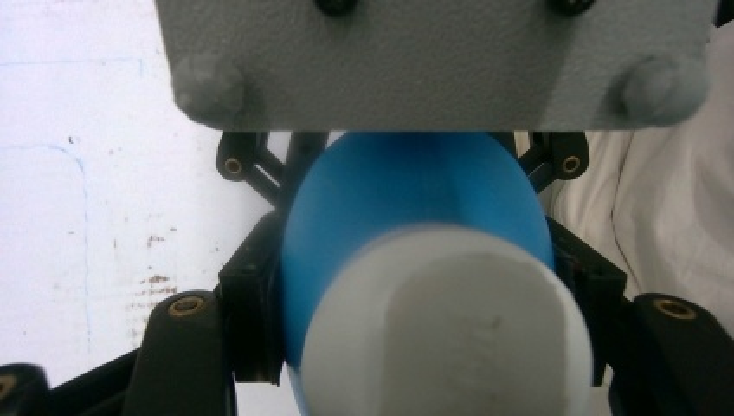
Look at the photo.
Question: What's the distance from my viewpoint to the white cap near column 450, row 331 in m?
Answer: 0.056 metres

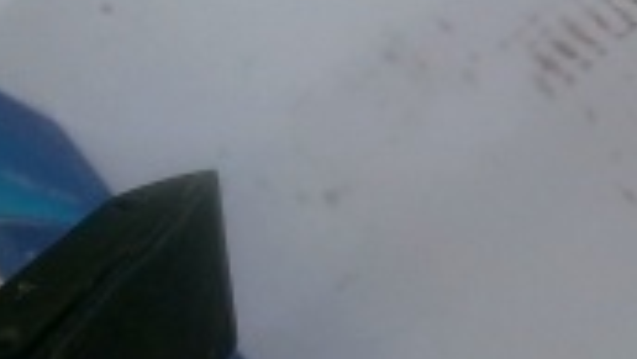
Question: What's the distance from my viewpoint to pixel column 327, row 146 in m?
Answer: 0.407 metres

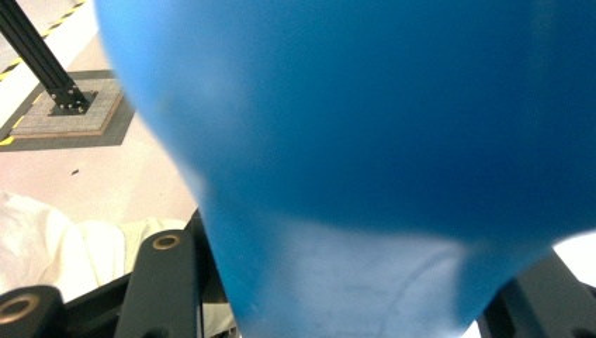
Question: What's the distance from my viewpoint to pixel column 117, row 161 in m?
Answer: 1.422 metres

